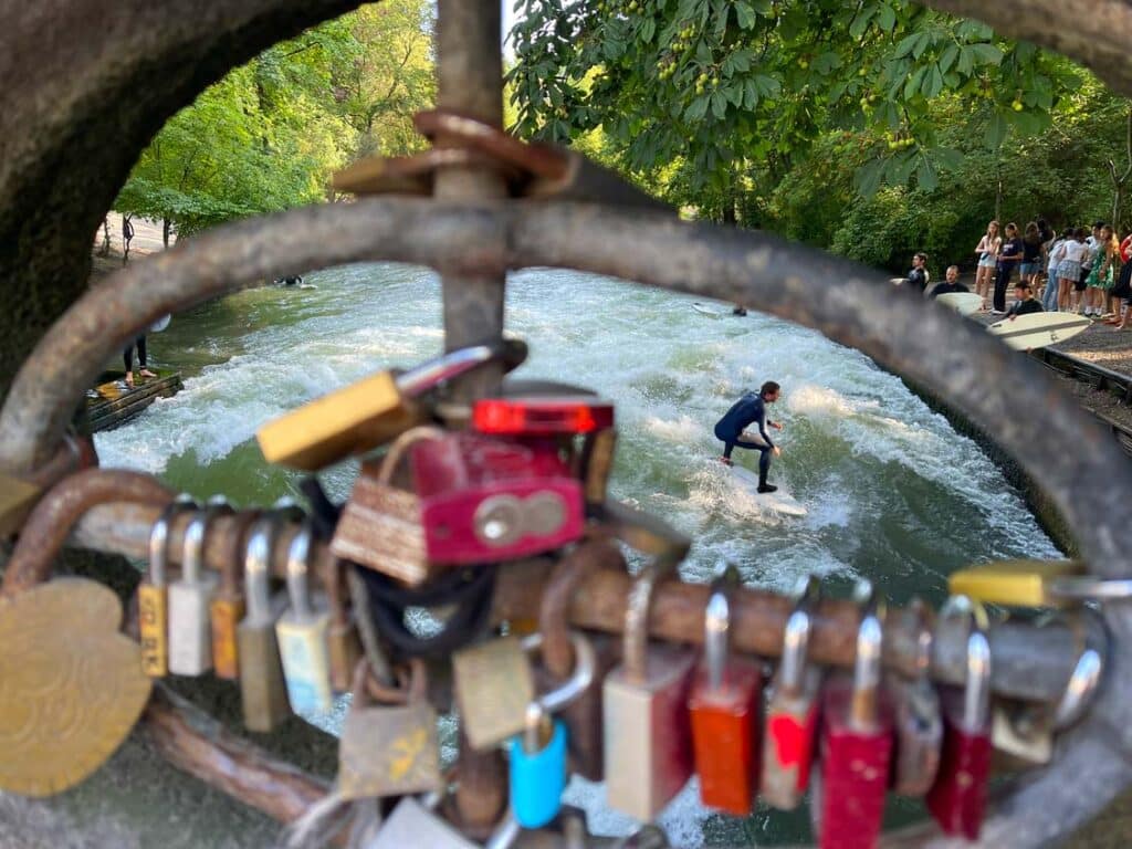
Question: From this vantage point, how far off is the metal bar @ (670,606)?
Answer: ~30.2 cm

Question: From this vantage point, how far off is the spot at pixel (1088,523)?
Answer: ~27.8 cm

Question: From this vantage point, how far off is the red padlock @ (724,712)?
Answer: ~29.5 cm

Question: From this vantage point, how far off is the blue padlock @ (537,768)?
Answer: ~31.8 cm

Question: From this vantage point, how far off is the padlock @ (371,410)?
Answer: ~29.6 cm

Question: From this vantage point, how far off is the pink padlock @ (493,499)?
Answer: ~28.4 cm

